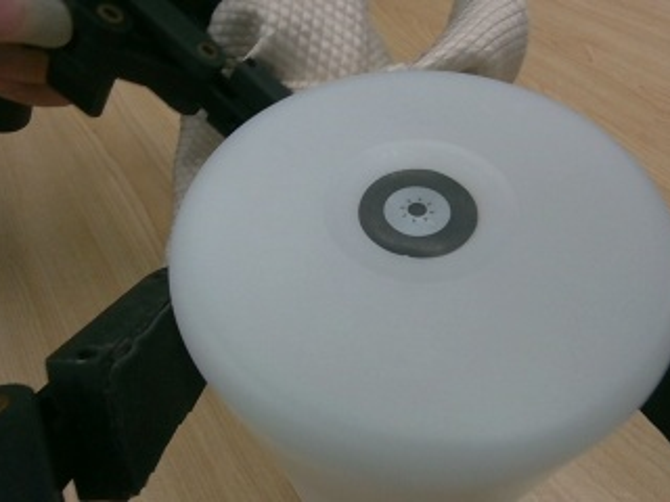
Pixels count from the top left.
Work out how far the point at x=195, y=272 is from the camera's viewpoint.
6.6 centimetres or so.

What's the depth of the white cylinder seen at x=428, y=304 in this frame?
The camera is 5.8 centimetres from the white cylinder seen at x=428, y=304.

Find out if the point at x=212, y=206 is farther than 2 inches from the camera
Yep

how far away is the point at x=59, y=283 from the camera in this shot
It's 22.8 centimetres away.

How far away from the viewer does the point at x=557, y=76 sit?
It's roughly 28.9 centimetres from the lens.

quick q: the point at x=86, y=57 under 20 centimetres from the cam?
Yep

